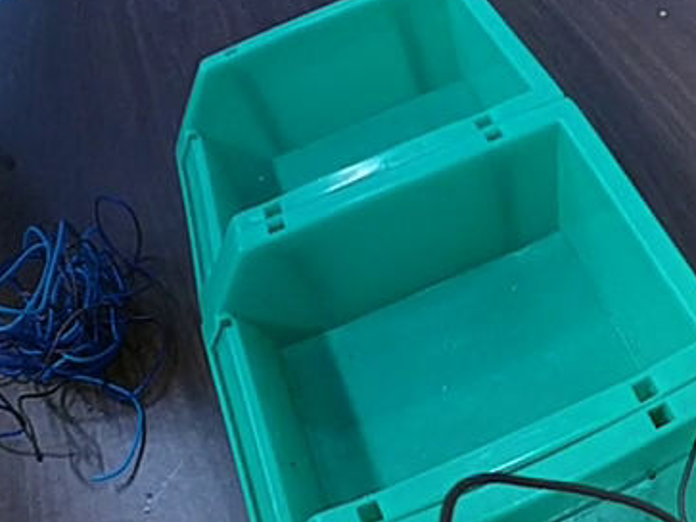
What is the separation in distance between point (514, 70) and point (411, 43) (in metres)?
0.092

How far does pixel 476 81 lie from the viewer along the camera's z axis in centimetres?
33.3

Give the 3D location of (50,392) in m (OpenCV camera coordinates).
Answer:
(-0.165, 0.073, 0.331)

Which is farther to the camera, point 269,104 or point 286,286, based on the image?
point 269,104

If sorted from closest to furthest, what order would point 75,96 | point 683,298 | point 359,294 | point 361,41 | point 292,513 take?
point 683,298 → point 292,513 → point 359,294 → point 361,41 → point 75,96

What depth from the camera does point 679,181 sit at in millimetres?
293

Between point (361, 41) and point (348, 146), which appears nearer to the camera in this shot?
point (361, 41)

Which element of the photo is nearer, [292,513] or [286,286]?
[292,513]

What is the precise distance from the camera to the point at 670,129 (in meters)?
0.310

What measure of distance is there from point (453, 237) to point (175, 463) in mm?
168

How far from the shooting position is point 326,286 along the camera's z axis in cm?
27.4

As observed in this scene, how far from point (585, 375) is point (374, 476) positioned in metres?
0.098

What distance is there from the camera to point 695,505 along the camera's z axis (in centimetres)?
21.6

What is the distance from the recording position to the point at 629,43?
350 millimetres

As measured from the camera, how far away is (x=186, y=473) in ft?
0.955

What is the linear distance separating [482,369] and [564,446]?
0.328 ft

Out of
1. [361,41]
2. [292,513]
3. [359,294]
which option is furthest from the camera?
[361,41]

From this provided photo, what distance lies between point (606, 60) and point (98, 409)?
13.58 inches

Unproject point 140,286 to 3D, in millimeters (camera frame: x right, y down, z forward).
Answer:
(-117, 15, 357)

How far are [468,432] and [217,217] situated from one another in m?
0.151

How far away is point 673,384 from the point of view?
172 millimetres

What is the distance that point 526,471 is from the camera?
17.3cm

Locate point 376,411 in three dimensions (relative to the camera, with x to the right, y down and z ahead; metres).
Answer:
(0.012, 0.065, 0.277)
